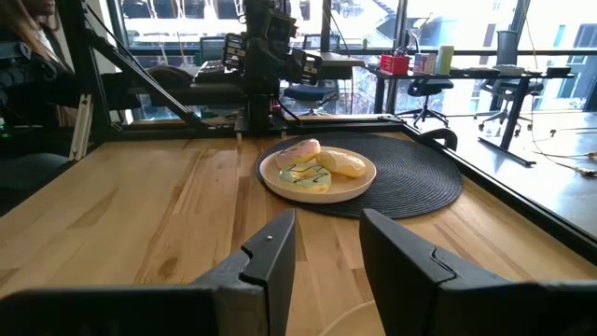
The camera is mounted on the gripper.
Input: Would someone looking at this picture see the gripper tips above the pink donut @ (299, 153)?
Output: No.
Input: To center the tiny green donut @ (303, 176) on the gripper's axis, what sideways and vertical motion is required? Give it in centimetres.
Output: Move the gripper 1.3 centimetres left and 12.0 centimetres down.
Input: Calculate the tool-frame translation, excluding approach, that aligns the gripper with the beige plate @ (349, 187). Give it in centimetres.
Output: The in-plane displacement from the gripper axis to the beige plate @ (349, 187) amounts to 5.9 centimetres right and 13.8 centimetres down.
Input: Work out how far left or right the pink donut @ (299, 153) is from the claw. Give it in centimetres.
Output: It comes to 1.9 centimetres left.
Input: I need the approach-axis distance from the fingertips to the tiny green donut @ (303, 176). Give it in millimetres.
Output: Approx. 336 millimetres.
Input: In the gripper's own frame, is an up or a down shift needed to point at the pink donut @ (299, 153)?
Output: In the gripper frame, pointing straight at the pink donut @ (299, 153) requires the gripper to move down.
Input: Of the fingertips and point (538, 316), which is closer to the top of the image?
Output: The fingertips are closer to the top edge than point (538, 316).
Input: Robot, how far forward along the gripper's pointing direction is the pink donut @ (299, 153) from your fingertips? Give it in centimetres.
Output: Estimated 38.5 centimetres.
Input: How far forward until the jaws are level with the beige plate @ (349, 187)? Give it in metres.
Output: 0.337 metres more.
